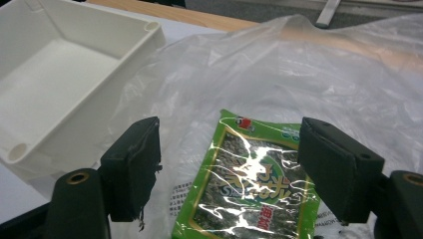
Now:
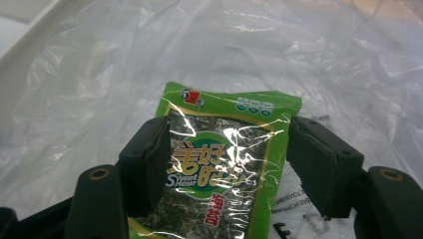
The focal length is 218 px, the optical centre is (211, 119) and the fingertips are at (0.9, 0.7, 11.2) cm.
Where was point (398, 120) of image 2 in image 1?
[421, 156]
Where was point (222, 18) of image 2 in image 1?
[276, 64]
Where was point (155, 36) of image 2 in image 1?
[220, 73]
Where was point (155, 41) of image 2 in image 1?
[220, 77]
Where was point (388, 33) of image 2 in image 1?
[411, 86]
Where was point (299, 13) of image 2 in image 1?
[335, 64]
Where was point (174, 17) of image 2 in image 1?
[238, 60]
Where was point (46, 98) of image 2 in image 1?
[130, 114]
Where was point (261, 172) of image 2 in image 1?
[304, 190]
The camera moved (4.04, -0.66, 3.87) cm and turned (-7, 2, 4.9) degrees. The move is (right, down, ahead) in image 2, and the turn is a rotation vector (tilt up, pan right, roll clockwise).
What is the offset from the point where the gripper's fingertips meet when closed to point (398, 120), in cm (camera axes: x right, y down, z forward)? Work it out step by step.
Match in image 1: (421, 156)
Lens distortion: small
Without the rotation = (421, 156) rotated by (7, -2, -4.9) degrees = (406, 111)
Shift in y = 111 - 120 = -9 px, too small to triangulate
Estimated depth: about 13.5 cm
Right of the camera: about 11.8 cm
Down from the camera: about 0.1 cm
Offset = (right, down, depth) - fingertips = (11.8, 0.1, 13.5) - (0.9, 0.7, 11.2) = (10.9, -0.6, 2.3) cm
Between the fingers? no
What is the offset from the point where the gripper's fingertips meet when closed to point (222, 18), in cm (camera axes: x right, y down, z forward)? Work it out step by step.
Match in image 1: (276, 64)
Lens distortion: small
Without the rotation = (276, 64) rotated by (7, -2, -4.9) degrees = (264, 30)
Shift in x = 264 - 222 = 42 px
Pixels from centre = 264 - 211 = 53 px
Depth = (focal length * move right - pixels from centre * move ahead) / shift = (218 * 4.04 - 53 * 3.87) / 42 = (880.72 - 205.11) / 42 = 675.61 / 42 = 16.1 cm
Right of the camera = (x - centre x) * depth / focal length = (222 - 211) * 16.1 / 218 = 0.8 cm
Down from the camera = (y - centre y) * depth / focal length = (18 - 119) * 16.1 / 218 = -7.5 cm
Offset = (right, down, depth) - fingertips = (0.8, -7.5, 16.1) - (0.9, 0.7, 11.2) = (-0.1, -8.2, 4.9) cm
Between the fingers? no
